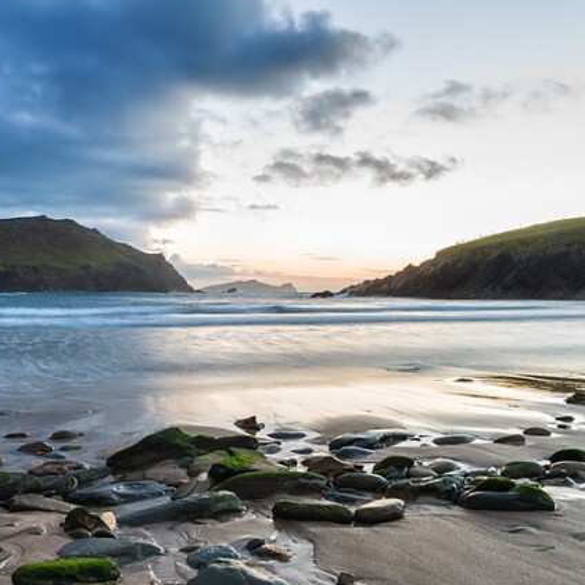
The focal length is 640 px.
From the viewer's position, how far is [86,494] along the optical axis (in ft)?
18.1

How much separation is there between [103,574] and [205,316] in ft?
130

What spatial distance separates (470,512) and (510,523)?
1.21 ft

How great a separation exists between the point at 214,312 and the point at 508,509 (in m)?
45.2

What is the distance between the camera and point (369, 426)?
29.0ft

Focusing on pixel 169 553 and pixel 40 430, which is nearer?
pixel 169 553

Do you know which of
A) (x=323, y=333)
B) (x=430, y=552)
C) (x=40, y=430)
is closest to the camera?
(x=430, y=552)

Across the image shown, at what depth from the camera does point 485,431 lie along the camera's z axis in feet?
27.7

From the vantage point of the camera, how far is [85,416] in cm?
958

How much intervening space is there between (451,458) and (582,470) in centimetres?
129

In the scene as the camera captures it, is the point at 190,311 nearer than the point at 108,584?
No

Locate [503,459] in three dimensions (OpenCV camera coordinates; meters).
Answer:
(2.26, 1.80, 6.99)

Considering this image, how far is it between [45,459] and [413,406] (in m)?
5.82

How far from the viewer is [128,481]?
6.10 metres

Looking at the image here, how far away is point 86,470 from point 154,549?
2358 millimetres

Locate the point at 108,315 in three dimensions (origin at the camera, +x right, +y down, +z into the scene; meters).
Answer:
(-12.54, 1.59, 42.89)

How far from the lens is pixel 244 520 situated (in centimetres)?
498

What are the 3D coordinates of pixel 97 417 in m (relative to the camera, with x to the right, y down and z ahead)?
(-2.97, 1.92, 9.51)

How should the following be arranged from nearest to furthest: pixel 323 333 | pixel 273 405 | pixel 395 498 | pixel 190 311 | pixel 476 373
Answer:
pixel 395 498
pixel 273 405
pixel 476 373
pixel 323 333
pixel 190 311

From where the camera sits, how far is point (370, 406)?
10.4m

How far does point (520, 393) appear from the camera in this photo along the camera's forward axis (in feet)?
39.3

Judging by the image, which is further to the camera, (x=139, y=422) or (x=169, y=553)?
(x=139, y=422)

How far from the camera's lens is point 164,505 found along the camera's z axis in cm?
507
